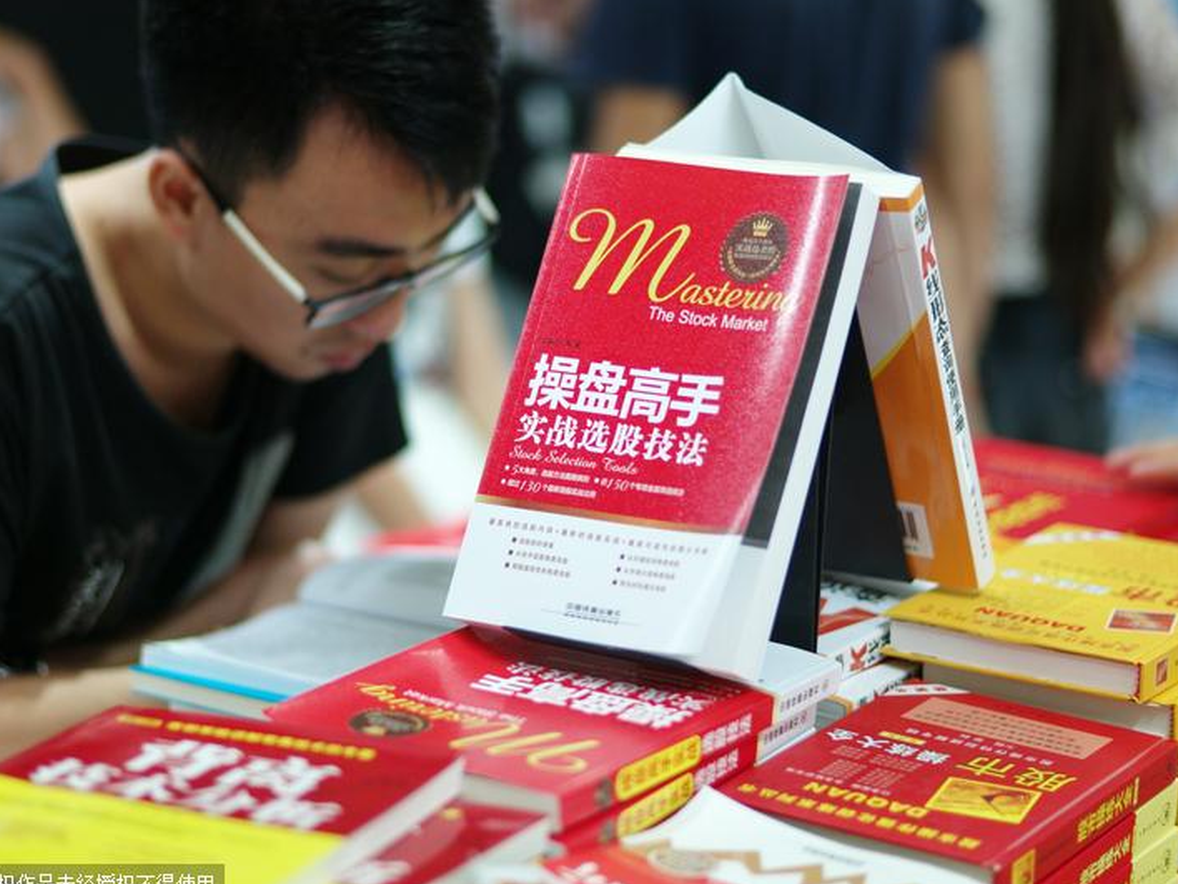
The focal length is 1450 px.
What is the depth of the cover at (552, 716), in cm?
71.6
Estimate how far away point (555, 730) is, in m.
0.709
